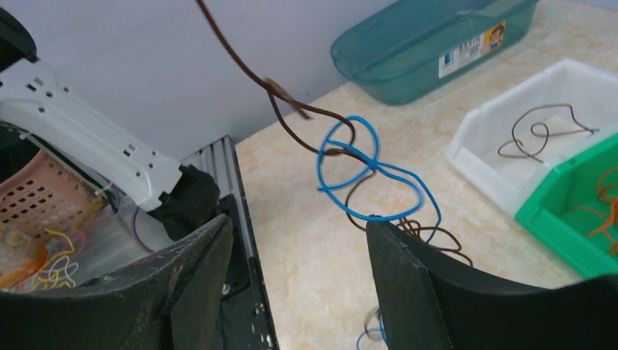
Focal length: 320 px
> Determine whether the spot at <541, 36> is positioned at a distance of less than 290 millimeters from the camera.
no
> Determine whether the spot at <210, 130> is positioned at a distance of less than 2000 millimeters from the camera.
yes
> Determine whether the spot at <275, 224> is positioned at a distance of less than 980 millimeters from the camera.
yes
